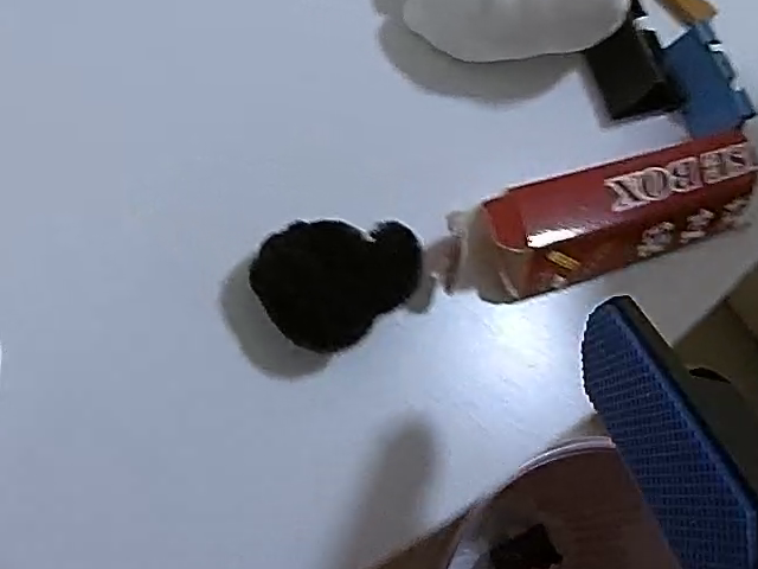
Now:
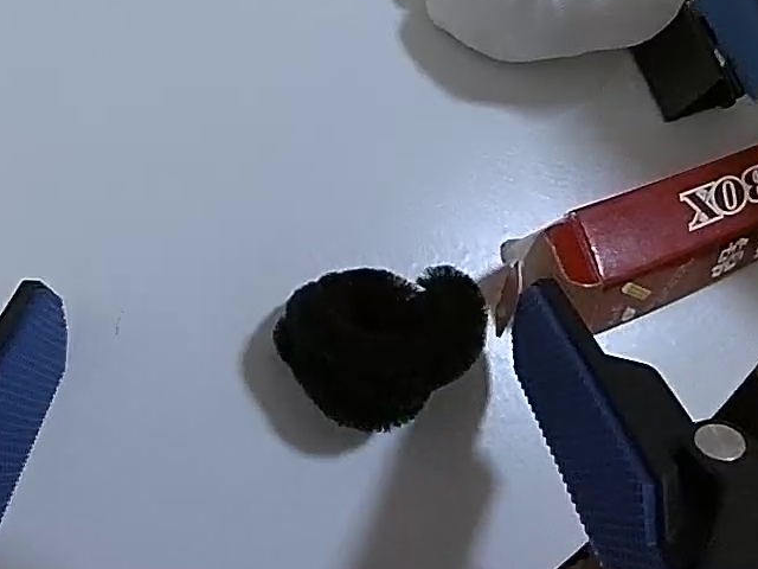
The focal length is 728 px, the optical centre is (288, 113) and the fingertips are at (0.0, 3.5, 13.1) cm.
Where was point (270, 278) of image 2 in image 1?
[246, 226]
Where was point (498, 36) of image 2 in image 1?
[459, 39]
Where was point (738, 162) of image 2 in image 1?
[666, 156]
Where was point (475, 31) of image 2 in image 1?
[441, 34]
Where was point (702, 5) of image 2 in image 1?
[654, 23]
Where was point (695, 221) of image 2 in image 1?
[620, 203]
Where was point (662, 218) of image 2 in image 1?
[591, 200]
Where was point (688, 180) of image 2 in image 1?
[617, 169]
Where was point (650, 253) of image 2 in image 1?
[577, 228]
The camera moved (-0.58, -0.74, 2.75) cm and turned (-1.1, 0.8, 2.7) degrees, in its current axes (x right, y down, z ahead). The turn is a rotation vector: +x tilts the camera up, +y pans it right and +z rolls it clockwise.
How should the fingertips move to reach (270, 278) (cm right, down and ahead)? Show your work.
In image 1: (246, 226)
Lens distortion: small
Without the rotation = (246, 226) rotated by (1.1, -0.8, -2.7) degrees = (241, 214)
Shift in y = 214 - 278 = -64 px
Pixels from centre = 214 - 113 = 101 px
Depth = (focal length × move down - pixels from centre × move ahead) / shift = (728 × (-0.74) - 101 × 2.75) / (-64) = (-538.72 - 277.75) / (-64) = -816.47 / (-64) = 12.8 cm
Right of the camera = (x - centre x) × depth / focal length = (270 - 288) × 12.8 / 728 = -0.3 cm
Down from the camera = (y - centre y) × depth / focal length = (278 - 113) × 12.8 / 728 = 2.9 cm
Offset = (right, down, depth) - fingertips = (-0.3, 2.9, 12.8) - (0.0, 3.5, 13.1) = (-0.3, -0.6, -0.3) cm
Between the fingers? yes
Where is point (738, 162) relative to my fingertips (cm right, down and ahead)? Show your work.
In image 1: (666, 156)
Lens distortion: too large to triangulate
Depth ≈ 13.3 cm
Right of the camera ≈ 9.5 cm
Down from the camera ≈ 1.0 cm
Offset = (right, down, depth) - fingertips = (9.5, 1.0, 13.3) - (0.0, 3.5, 13.1) = (9.5, -2.5, 0.2) cm
Between the fingers? no
